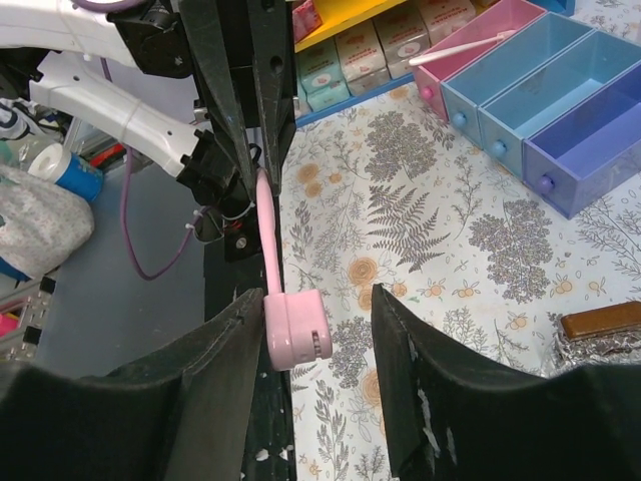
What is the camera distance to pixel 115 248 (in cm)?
77.0

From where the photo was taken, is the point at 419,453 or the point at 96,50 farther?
the point at 96,50

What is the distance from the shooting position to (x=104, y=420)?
0.152 feet

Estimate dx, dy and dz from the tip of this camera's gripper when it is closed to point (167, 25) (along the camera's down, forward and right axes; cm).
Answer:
(-20.4, 18.0, -12.8)

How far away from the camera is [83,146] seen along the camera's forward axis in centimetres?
98.6

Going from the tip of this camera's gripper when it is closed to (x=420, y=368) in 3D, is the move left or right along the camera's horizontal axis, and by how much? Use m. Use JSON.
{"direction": "right", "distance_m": 0.021}

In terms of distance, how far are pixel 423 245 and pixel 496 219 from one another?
0.298 ft

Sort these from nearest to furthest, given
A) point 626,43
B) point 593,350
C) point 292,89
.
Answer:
point 292,89 < point 593,350 < point 626,43

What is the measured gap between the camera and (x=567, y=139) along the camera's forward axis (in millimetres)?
455

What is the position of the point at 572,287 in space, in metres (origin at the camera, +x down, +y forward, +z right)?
(0.044, 0.402, 0.259)

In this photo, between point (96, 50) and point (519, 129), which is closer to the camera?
point (96, 50)

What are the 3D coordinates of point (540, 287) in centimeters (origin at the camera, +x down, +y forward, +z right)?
(4.5, 41.5, 23.3)

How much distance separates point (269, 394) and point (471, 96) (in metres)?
0.481

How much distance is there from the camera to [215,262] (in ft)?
2.079

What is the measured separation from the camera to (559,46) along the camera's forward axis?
1.714 ft

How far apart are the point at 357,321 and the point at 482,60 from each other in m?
0.379

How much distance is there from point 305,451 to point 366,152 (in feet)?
1.391

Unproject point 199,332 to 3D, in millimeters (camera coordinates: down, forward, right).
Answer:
(22, 99, -31)

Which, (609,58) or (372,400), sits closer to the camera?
(372,400)

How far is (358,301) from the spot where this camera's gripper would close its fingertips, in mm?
352

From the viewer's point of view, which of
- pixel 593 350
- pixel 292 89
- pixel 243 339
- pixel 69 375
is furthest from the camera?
pixel 69 375

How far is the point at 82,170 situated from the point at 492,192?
838 mm

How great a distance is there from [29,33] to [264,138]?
1.056ft

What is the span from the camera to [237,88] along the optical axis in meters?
0.261

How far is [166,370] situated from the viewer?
0.073 m

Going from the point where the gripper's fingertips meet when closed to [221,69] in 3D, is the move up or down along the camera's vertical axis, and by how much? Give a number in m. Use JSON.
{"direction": "up", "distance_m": 0.124}

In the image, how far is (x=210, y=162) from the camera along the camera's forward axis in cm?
54.7
